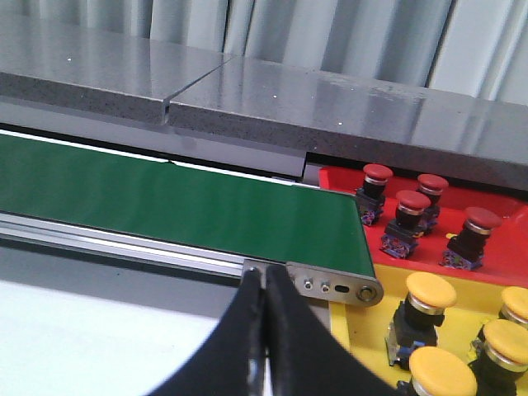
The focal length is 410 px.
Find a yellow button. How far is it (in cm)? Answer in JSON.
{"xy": [442, 374], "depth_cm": 23.7}
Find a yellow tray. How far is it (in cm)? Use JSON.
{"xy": [358, 327], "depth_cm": 36.9}
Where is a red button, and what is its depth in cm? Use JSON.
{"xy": [479, 216], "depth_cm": 44.1}
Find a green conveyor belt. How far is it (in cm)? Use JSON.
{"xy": [171, 202], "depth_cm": 38.9}
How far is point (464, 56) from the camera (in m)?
1.12
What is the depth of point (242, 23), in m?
1.18
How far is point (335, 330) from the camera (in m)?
0.32
